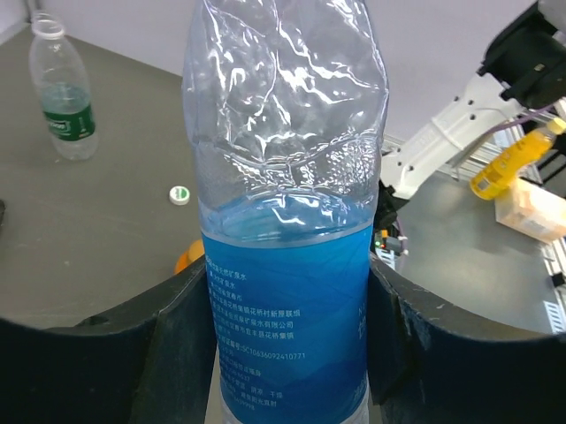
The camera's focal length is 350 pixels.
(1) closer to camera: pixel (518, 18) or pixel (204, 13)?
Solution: The nearer one is pixel (204, 13).
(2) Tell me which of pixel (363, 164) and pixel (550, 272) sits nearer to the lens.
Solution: It looks like pixel (363, 164) is nearer.
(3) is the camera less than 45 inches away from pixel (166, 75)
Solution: Yes.
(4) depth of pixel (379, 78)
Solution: Depth: 4.0 inches.
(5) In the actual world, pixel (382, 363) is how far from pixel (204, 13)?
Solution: Looks like 4.5 inches.
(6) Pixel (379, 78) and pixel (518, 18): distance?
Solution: My estimate is 16.9 inches.
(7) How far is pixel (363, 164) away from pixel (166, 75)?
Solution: 30.1 inches
